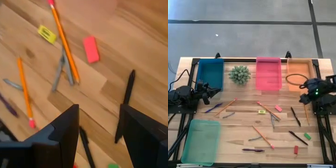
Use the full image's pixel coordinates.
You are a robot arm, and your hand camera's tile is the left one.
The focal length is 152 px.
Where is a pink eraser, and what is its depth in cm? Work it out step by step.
Position in the image: (91, 48)
Edges: (88, 36), (94, 62)
Size in pixels = √((94 - 88)² + (62 - 36)²) = 27 px
Real size ≈ 5.2 cm
Distance from the camera = focal length × real size / size in pixels = 152 × 5.2 / 27 = 29.3 cm
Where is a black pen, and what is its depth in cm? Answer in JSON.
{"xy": [127, 91], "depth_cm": 27.2}
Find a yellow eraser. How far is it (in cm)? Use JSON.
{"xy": [47, 33], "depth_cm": 33.9}
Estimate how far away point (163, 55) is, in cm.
24.1
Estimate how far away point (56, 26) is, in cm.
33.0
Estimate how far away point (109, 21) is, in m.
0.274
